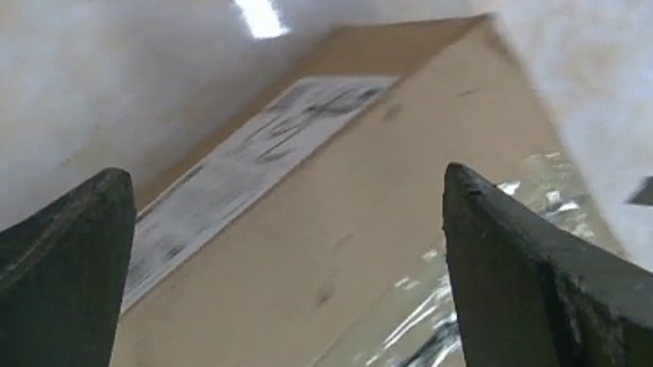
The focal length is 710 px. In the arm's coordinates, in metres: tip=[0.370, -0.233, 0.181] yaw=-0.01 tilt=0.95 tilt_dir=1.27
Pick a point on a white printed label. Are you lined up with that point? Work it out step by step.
White printed label: at (317, 107)
Where the gripper would land if lowered straight down: (148, 146)
Gap right in the picture ≈ 0.049 m
Gap up in the picture ≈ 0.016 m
Picture right, in the arm's axes = (cos(yaw), sin(yaw)) = (cos(-0.01), sin(-0.01)) = (1.000, -0.010)
Picture up, in the arm's axes = (-sin(yaw), cos(yaw)) = (0.010, 1.000)
Move = gap right * picture right + gap up * picture up = 0.049 * (1.000, -0.010) + 0.016 * (0.010, 1.000) = (0.049, 0.016) m
Goal = tip + move = (0.370, -0.233) + (0.049, 0.016) = (0.419, -0.217) m
Distance to move = sqrt(0.049^2 + 0.016^2) = 0.052 m
Lined up (within 0.02 m)? 0.052 >= 0.02, so no
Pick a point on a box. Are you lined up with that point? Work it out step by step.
Box: at (241, 313)
Where the gripper would land if lowered straight down: (148, 146)
Gap right in the picture ≈ 0.010 m
Gap up in the picture ≈ -0.046 m
Picture right, in the arm's axes = (cos(yaw), sin(yaw)) = (cos(-0.01), sin(-0.01)) = (1.000, -0.010)
Picture up, in the arm's axes = (-sin(yaw), cos(yaw)) = (0.010, 1.000)
Move = gap right * picture right + gap up * picture up = 0.010 * (1.000, -0.010) + (-0.046) * (0.010, 1.000) = (0.010, -0.046) m
Goal = tip + move = (0.370, -0.233) + (0.010, -0.046) = (0.380, -0.279) m
Distance to move = sqrt(0.010^2 + (-0.046)^2) = 0.047 m
Lined up (within 0.02 m)? 0.047 >= 0.02, so no
